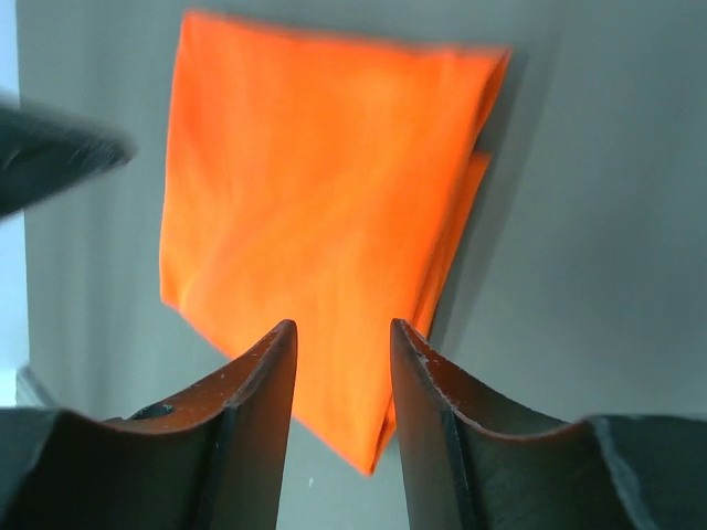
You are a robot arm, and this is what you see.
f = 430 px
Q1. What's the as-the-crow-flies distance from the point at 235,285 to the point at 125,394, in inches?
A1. roughly 11.6 inches

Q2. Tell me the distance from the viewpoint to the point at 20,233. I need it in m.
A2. The depth is 0.678 meters.

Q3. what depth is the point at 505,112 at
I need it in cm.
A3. Roughly 18.5 centimeters.

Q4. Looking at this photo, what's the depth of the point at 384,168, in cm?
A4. Around 19.6 centimeters.

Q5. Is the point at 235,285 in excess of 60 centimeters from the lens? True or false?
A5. False

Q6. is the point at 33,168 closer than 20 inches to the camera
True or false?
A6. True

